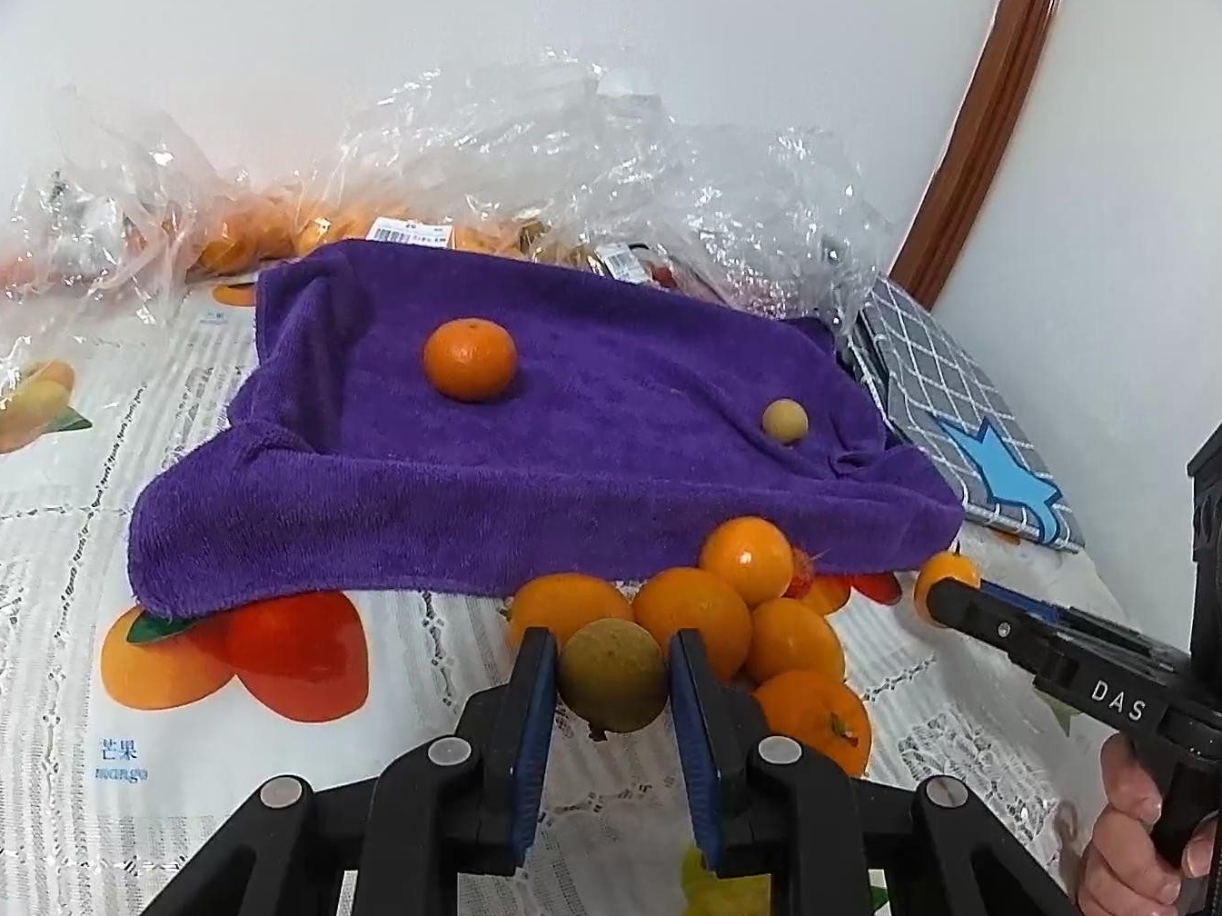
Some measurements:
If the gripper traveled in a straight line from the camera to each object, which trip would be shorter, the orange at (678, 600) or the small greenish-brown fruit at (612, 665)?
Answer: the small greenish-brown fruit
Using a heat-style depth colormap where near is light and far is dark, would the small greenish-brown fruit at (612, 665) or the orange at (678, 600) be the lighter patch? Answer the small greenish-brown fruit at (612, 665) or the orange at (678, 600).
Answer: the small greenish-brown fruit
